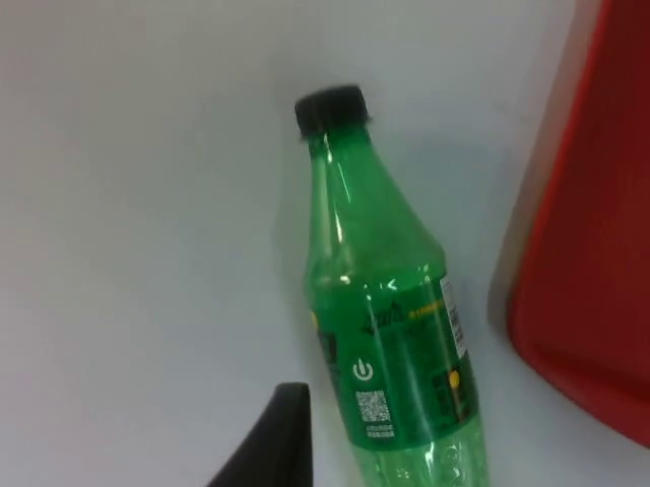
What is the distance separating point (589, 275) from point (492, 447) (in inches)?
4.02

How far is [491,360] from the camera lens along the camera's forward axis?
313 mm

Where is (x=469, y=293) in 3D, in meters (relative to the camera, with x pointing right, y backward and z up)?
(0.070, -0.310, -0.019)

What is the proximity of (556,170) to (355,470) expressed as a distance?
176 mm

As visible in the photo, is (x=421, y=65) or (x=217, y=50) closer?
(x=217, y=50)

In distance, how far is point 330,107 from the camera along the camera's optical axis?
10.00 inches

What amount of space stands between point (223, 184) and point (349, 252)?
0.221 ft

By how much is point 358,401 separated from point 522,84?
184 mm

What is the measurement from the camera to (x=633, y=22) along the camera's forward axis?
33.5 cm

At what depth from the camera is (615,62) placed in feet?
1.083

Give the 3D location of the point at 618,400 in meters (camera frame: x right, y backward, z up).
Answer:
(0.150, -0.326, -0.075)

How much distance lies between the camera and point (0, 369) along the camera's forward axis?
24.8 centimetres

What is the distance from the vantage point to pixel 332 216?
0.257 meters

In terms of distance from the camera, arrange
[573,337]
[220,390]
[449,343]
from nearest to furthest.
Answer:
[449,343]
[220,390]
[573,337]

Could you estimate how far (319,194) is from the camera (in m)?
0.265

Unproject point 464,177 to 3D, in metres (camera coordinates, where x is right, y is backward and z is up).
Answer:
(0.067, -0.309, 0.039)

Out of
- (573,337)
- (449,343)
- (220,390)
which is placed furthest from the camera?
(573,337)

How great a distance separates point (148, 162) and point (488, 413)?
20.1 cm

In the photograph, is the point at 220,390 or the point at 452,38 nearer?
the point at 220,390

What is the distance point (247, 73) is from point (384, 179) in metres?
0.078

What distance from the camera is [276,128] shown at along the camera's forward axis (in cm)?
28.1

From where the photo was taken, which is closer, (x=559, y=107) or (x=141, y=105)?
(x=141, y=105)

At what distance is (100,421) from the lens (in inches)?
10.21
